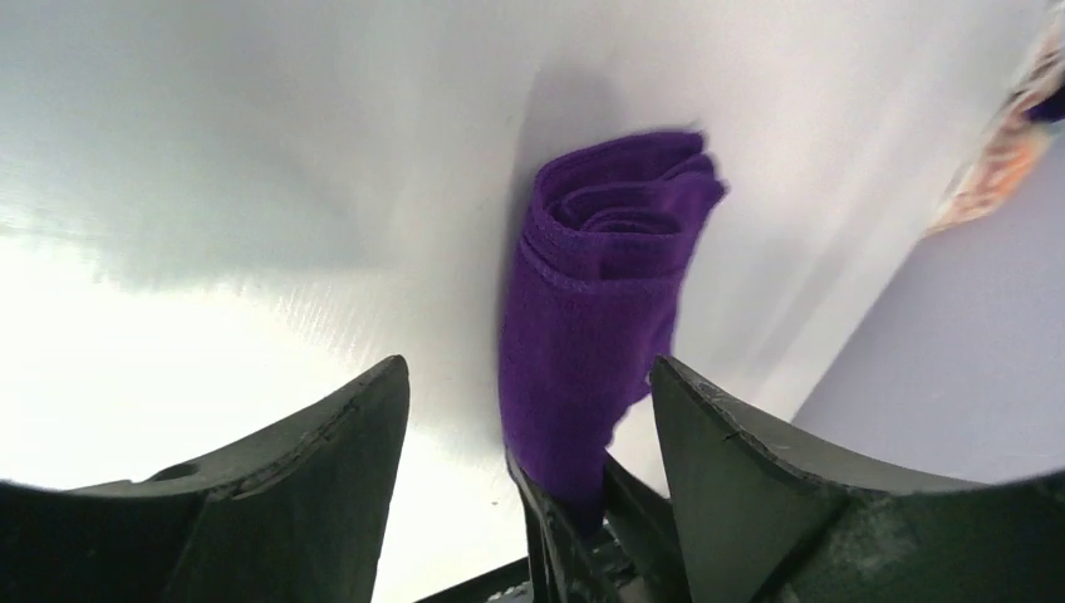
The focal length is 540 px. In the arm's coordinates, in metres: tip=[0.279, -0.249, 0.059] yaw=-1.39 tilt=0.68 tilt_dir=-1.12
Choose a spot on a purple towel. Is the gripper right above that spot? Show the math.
Purple towel: pixel (627, 195)
Spot straight below the gripper: (434, 263)
Error right in the picture ≈ 0.077 m
Error up in the picture ≈ 0.003 m
Picture right, in the arm's axes = (cos(yaw), sin(yaw)) = (cos(-1.39), sin(-1.39)) = (0.180, -0.984)
Picture up, in the arm's axes = (-sin(yaw), cos(yaw)) = (0.984, 0.180)
Move = error right × picture right + error up × picture up = 0.077 × (0.180, -0.984) + 0.003 × (0.984, 0.180) = (0.017, -0.075) m
Goal = tip + move = (0.279, -0.249) + (0.017, -0.075) = (0.296, -0.324) m
Distance to move = √(0.017² + (-0.075)²) = 0.077 m
Lined up (within 0.02 m)? 0.077 ≥ 0.02, so no
